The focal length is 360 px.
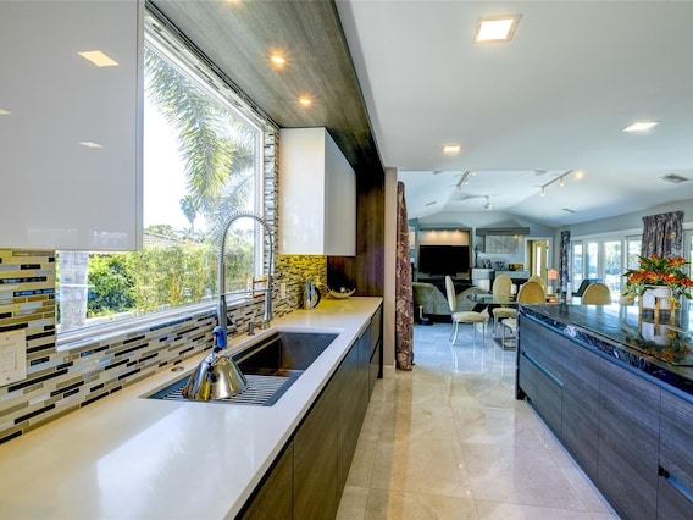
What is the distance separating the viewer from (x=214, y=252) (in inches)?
75.2

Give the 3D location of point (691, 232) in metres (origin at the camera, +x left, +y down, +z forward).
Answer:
(-5.52, -0.44, 5.43)

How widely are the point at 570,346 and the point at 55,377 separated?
100 inches

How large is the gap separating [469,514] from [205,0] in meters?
2.54

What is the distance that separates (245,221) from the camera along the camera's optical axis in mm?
2312

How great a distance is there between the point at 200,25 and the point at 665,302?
3.16 meters

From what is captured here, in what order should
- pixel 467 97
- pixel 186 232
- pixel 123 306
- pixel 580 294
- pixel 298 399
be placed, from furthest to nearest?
pixel 580 294 → pixel 467 97 → pixel 186 232 → pixel 123 306 → pixel 298 399

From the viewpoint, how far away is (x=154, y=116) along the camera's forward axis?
1484 millimetres

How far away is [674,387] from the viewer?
4.35 ft

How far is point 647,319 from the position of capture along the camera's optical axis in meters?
2.29

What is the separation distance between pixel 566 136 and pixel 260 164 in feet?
8.24

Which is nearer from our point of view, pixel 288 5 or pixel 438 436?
pixel 288 5

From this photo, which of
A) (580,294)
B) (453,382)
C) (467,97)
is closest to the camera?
(467,97)

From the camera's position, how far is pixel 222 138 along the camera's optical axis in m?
2.00

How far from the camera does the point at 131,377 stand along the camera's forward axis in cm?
124

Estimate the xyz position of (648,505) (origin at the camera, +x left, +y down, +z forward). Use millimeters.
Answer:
(-1293, 1051, 1460)

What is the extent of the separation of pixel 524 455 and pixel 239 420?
2.18m

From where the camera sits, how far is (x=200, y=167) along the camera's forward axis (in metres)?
1.79

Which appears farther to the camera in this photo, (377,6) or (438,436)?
(438,436)

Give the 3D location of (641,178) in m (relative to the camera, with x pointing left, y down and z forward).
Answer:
(-4.67, -1.28, 5.41)

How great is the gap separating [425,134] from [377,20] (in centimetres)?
148

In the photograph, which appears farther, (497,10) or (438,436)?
(438,436)

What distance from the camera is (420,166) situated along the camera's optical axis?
402 centimetres
